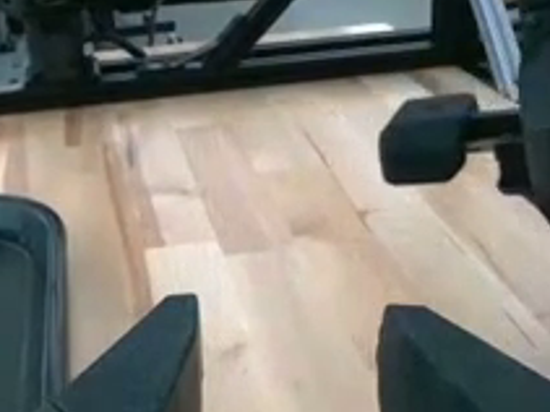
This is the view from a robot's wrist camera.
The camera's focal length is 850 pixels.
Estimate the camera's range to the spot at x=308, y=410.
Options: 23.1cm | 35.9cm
35.9cm
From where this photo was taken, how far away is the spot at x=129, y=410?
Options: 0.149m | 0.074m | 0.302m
0.074m
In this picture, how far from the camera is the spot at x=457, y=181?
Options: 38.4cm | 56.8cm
56.8cm
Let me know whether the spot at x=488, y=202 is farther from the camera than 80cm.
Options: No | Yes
No
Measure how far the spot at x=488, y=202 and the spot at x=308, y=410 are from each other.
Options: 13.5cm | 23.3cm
23.3cm
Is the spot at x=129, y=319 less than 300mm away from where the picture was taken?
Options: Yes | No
No
